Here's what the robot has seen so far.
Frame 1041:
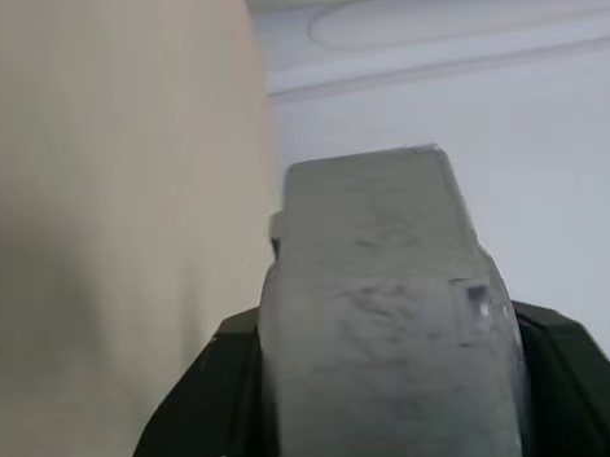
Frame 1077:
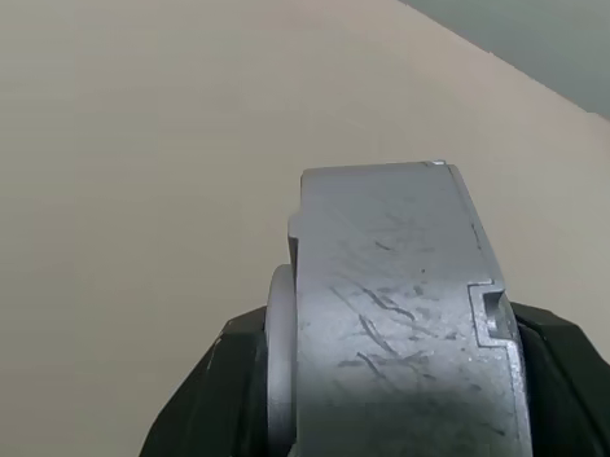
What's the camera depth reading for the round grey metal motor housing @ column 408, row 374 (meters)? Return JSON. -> {"value_m": 0.066}
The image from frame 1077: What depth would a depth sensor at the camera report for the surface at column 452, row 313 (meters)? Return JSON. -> {"value_m": 0.071}
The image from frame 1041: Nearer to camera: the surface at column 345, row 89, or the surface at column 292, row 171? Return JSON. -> {"value": "surface at column 292, row 171"}
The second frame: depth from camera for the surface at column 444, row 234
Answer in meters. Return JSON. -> {"value_m": 0.082}
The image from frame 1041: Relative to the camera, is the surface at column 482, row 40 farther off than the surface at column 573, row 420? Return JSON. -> {"value": true}
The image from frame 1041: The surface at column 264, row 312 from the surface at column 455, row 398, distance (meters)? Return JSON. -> {"value_m": 0.028}
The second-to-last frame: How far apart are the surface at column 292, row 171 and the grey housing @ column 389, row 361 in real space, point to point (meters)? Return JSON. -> {"value_m": 0.044}
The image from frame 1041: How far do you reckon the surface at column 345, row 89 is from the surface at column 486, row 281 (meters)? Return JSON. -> {"value_m": 0.905}
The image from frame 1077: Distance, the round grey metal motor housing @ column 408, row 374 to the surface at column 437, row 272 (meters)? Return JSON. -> {"value_m": 0.017}
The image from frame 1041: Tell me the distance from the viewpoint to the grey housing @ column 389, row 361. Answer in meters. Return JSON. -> {"value_m": 0.064}
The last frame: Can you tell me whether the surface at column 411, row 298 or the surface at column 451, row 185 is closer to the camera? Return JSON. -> {"value": "surface at column 411, row 298"}
